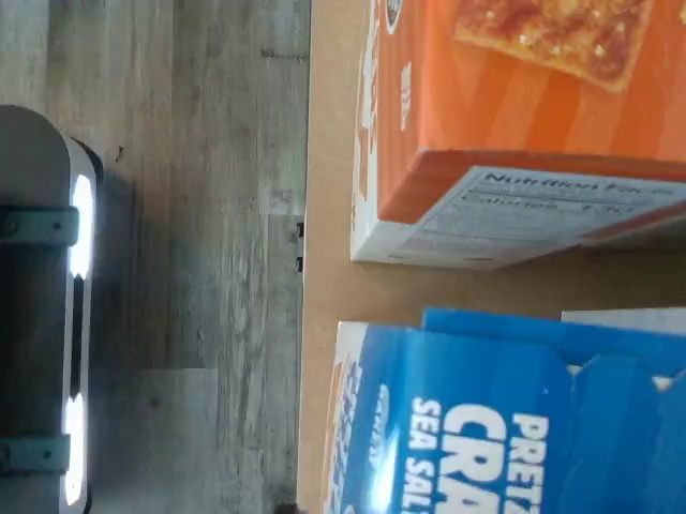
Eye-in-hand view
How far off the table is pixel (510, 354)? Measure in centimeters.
approximately 21.6 cm
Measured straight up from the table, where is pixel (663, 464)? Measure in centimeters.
approximately 21.4 cm
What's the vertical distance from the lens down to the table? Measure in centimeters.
approximately 32.4 cm
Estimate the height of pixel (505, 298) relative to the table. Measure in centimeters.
approximately 0.0 cm
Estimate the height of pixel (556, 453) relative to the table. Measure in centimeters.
approximately 21.6 cm
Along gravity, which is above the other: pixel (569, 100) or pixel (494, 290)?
pixel (569, 100)
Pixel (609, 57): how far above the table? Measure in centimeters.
approximately 21.0 cm
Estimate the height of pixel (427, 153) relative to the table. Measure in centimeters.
approximately 20.5 cm
